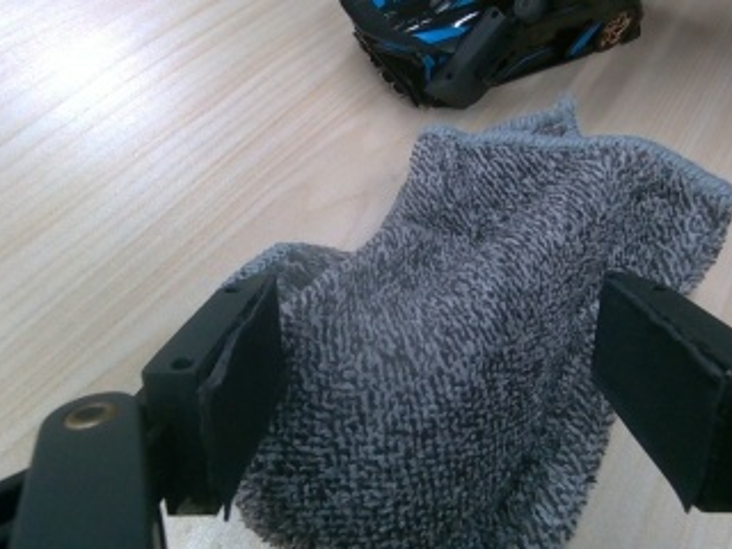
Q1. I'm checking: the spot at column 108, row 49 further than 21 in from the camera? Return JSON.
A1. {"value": false}

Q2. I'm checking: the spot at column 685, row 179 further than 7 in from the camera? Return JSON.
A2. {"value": false}

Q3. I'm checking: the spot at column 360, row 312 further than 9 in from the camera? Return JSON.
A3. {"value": false}

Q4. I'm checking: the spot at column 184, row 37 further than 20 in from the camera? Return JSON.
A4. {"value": false}

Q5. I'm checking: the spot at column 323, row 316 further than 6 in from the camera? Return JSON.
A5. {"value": false}

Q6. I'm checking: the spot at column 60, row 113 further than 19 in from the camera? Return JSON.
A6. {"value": false}

